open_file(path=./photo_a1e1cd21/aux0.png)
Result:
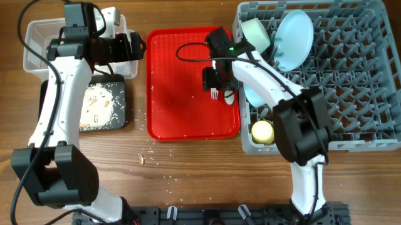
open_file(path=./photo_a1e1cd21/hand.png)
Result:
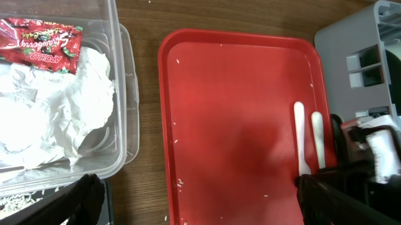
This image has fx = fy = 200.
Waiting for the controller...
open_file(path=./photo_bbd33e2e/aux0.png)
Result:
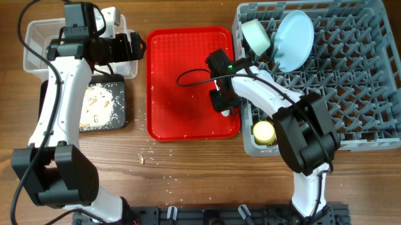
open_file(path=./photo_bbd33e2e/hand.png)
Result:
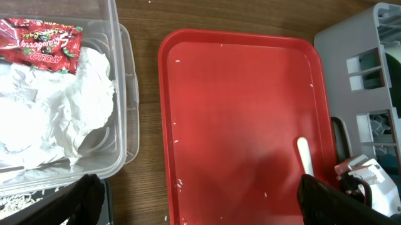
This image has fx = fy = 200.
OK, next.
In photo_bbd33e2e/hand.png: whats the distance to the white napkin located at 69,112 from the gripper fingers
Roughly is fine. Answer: From the end effector fingertips to the white napkin located at 69,112 it is 19 centimetres.
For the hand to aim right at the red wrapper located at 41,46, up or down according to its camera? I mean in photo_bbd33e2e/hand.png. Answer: In the gripper's camera frame, the direction toward the red wrapper located at 41,46 is up.
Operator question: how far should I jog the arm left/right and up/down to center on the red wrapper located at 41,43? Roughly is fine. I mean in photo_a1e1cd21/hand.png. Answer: In the plane normal to the approach direction, the tool must move to align with the red wrapper located at 41,43 by 18 centimetres to the left and 4 centimetres up.
